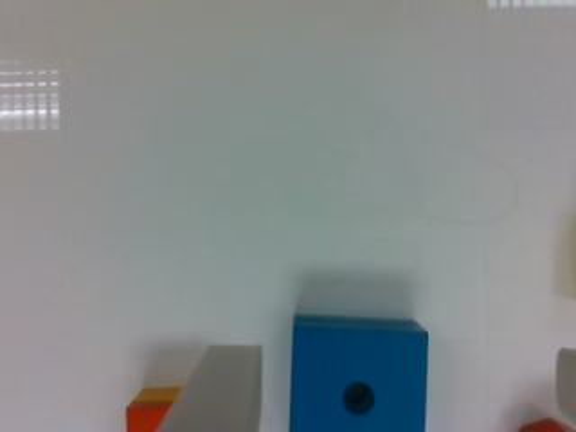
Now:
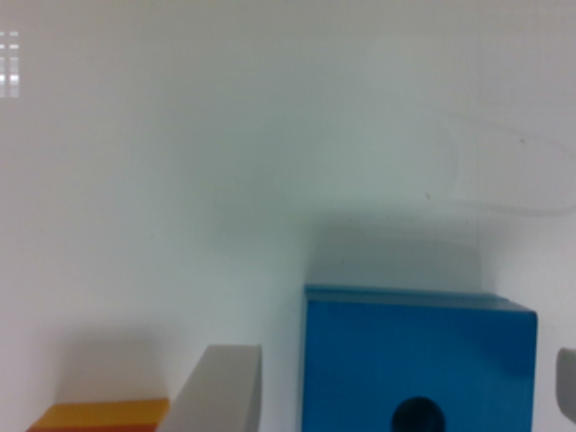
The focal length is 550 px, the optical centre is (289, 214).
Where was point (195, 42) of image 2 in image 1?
[226, 167]
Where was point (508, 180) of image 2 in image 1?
[420, 248]
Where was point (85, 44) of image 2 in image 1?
[161, 170]
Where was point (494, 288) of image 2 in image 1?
[412, 314]
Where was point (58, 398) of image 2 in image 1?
[145, 385]
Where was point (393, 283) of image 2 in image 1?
[349, 313]
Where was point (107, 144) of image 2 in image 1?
[174, 230]
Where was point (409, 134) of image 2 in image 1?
[358, 220]
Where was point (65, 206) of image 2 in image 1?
[149, 267]
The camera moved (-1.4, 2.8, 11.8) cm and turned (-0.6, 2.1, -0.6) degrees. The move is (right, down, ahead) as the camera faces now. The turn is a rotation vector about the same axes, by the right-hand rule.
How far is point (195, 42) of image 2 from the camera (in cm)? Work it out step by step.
Same point in image 1: (226, 167)
Lens distortion: small
Corrected for the turn = (226, 167) rotated by (0.6, -2.1, 0.6) degrees = (206, 160)
Parallax in y = 160 − 42 = 118 px
Pixels from centre = 160 − 214 = -54 px
Depth = (focal length × move down − pixels from centre × move ahead) ÷ parallax = (550 × 2.8 − (-54) × 11.8) ÷ 118 = (1540 − (-637.2)) ÷ 118 = 2177.2 ÷ 118 = 18.5 cm
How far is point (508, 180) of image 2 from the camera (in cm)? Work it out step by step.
Same point in image 1: (420, 248)
Lens distortion: small
Corrected for the turn = (420, 248) rotated by (0.6, -2.1, 0.6) degrees = (398, 243)
Parallax in x = 398 − 508 = -110 px
Pixels from centre = 398 − 289 = 109 px
Depth = (focal length × move right − pixels from centre × move ahead) ÷ parallax = (550 × (-1.4) − 109 × 11.8) ÷ (-110) = (-770 − 1286.2) ÷ (-110) = -2056.2 ÷ (-110) = 18.7 cm
